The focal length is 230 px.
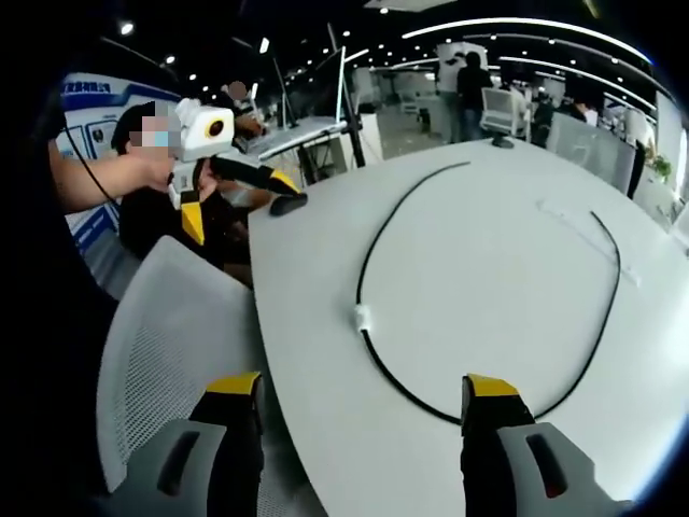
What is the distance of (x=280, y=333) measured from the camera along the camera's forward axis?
277mm

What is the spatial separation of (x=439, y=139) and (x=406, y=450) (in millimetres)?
3954

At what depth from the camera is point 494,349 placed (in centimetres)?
20.3

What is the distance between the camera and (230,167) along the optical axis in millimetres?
254

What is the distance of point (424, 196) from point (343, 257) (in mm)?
236

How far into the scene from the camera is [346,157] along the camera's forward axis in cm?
190.6

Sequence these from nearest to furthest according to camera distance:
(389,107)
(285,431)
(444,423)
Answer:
(444,423)
(285,431)
(389,107)

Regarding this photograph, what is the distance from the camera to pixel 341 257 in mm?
362

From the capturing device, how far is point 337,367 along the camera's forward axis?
0.23m

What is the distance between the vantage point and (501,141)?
672 millimetres

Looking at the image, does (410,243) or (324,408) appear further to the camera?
(410,243)

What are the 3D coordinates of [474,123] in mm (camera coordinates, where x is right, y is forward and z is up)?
(1498, 2149, 1802)

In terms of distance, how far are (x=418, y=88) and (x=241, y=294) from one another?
5.24 metres

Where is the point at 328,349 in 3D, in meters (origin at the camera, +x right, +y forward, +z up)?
(-0.030, 0.249, -0.095)

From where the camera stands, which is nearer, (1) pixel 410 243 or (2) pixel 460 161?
(1) pixel 410 243

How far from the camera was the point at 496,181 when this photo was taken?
1.538 ft

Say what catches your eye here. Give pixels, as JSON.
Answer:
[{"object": "long black cable", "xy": [379, 231]}, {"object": "mesh chair", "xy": [163, 345]}, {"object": "small white cable gland", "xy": [363, 317]}]

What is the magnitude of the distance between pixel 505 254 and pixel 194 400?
454 millimetres
